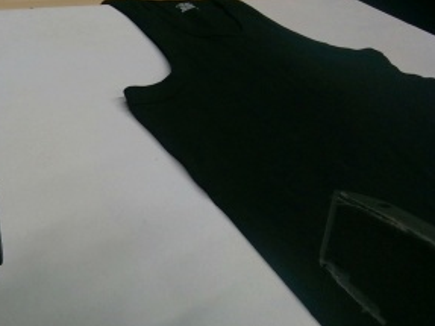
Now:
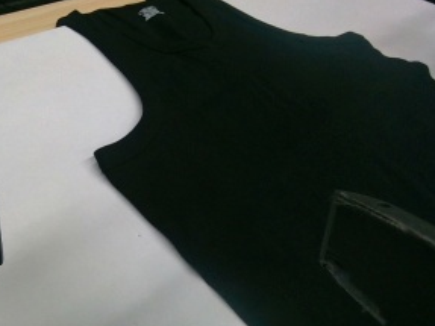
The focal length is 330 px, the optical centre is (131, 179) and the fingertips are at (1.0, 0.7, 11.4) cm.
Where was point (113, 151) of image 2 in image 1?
[141, 92]
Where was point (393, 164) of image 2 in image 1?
[400, 147]
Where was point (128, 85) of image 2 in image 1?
[159, 51]
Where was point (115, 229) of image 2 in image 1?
[135, 158]
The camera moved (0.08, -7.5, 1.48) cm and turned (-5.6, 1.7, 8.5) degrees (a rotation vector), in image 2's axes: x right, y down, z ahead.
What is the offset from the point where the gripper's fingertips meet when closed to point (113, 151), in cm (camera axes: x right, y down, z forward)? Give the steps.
Match in image 1: (141, 92)
Lens distortion: small
With the camera's turn undone = (141, 92) rotated by (5.6, -1.7, -8.5) degrees = (116, 57)
Shift in y = 57 - 151 = -94 px
Pixels from centre = 57 - 179 = -122 px
Depth = (focal length * move down - pixels from centre * move ahead) / shift = (330 * (-7.5) - (-122) * 1.48) / (-94) = (-2475 - (-180.56)) / (-94) = -2294.44 / (-94) = 24.4 cm
Right of the camera = (x - centre x) * depth / focal length = (113 - 131) * 24.4 / 330 = -1.3 cm
Down from the camera = (y - centre y) * depth / focal length = (151 - 179) * 24.4 / 330 = -2.1 cm
Offset = (right, down, depth) - fingertips = (-1.3, -2.1, 24.4) - (1.0, 0.7, 11.4) = (-2.3, -2.8, 13.0) cm
Is that point where the fingertips would close? no
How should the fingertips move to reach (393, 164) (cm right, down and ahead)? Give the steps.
Match in image 1: (400, 147)
Lens distortion: small
With the camera's turn undone = (400, 147) rotated by (5.6, -1.7, -8.5) degrees = (379, 76)
Shift in y = 76 - 164 = -88 px
Pixels from centre = 76 - 179 = -103 px
Depth = (focal length * move down - pixels from centre * move ahead) / shift = (330 * (-7.5) - (-103) * 1.48) / (-88) = (-2475 - (-152.44)) / (-88) = -2322.56 / (-88) = 26.4 cm
Right of the camera ≈ 21.1 cm
Down from the camera ≈ -1.2 cm
Offset = (right, down, depth) - fingertips = (21.1, -1.2, 26.4) - (1.0, 0.7, 11.4) = (20.1, -1.9, 15.0) cm
Is that point where the fingertips would close? no
